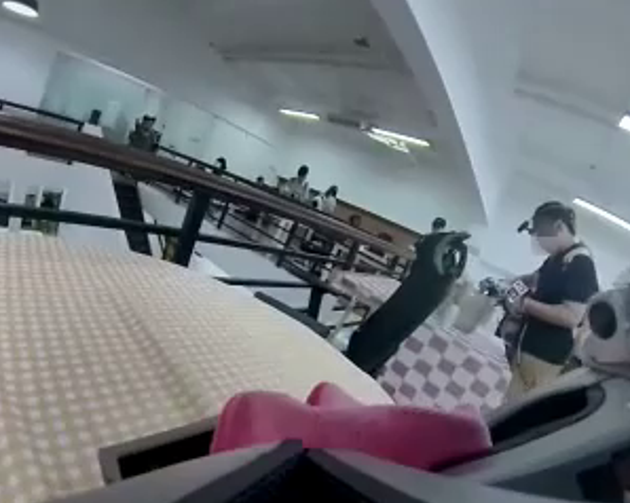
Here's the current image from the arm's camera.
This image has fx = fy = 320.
(1) How much distance lies between the spot at pixel column 324, row 364 and the checked chair seen at column 451, row 370, point to point?
Solution: About 1.12m.
(2) How much distance lies between the spot at pixel column 436, row 277 and the spot at pixel column 449, row 347, point to point?
Solution: About 0.65m.
(3) How much distance lies between the spot at pixel column 470, row 94 and the spot at pixel column 383, row 182, point to point?
Solution: About 4.56m.
(4) How much distance lies between the spot at pixel column 423, row 218 and the spot at pixel column 415, row 379, point to point?
Solution: About 6.08m.
